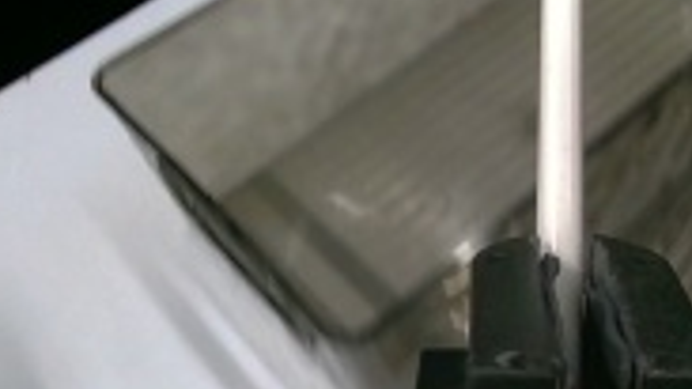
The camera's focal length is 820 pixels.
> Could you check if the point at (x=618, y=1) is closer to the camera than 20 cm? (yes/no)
No.
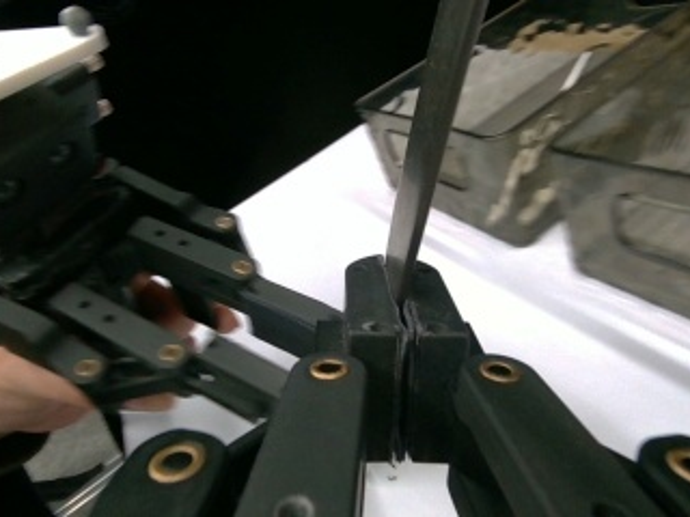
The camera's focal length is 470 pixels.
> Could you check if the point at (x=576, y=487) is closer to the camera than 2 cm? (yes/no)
No.
